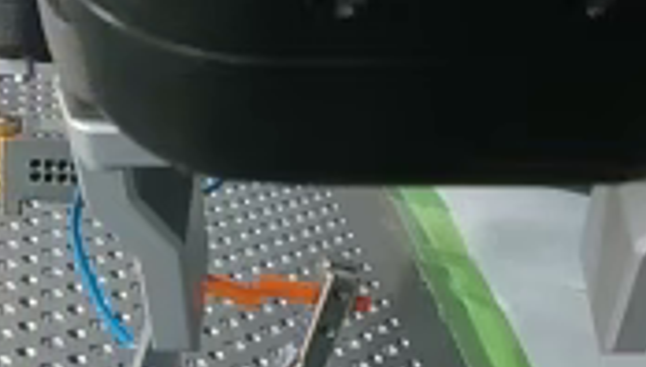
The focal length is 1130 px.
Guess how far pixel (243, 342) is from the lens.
The depth of pixel (243, 342) is 49.8 centimetres.
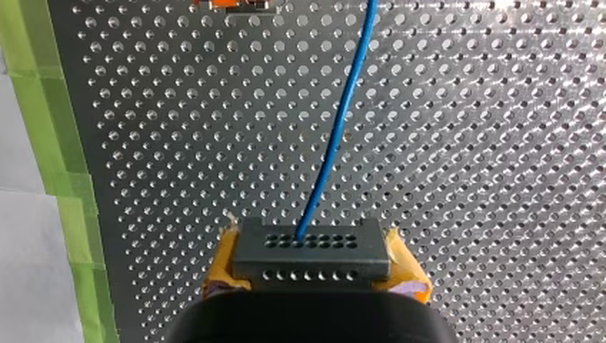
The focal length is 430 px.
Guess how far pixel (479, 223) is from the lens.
The depth of pixel (479, 223) is 43.0 centimetres.
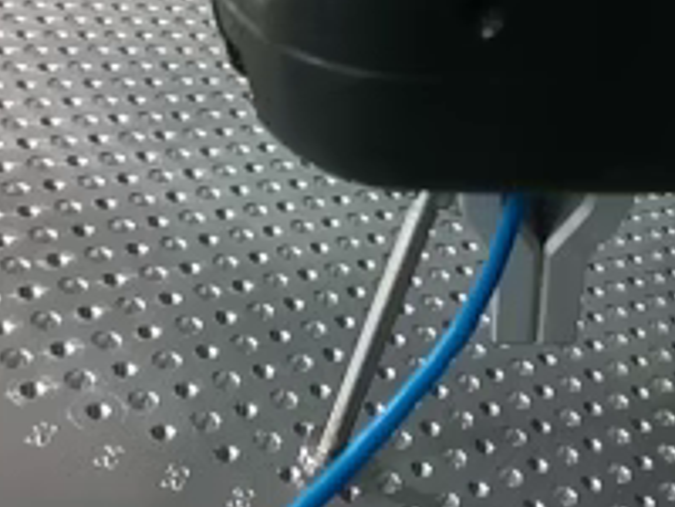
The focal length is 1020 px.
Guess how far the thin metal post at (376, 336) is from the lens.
The depth of the thin metal post at (376, 336) is 29.4 centimetres.
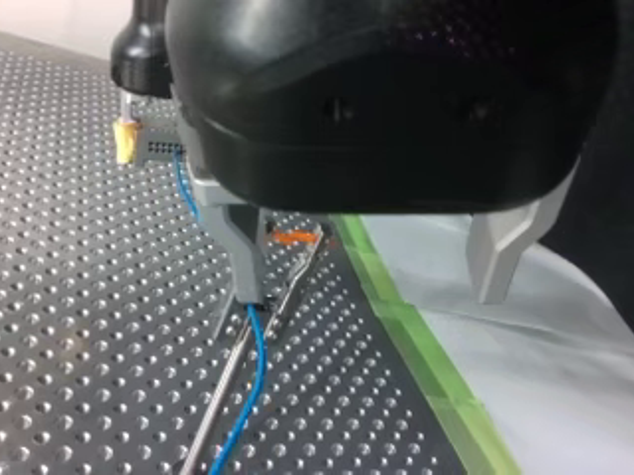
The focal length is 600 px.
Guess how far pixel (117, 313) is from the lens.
The depth of pixel (117, 313) is 40.7 centimetres.
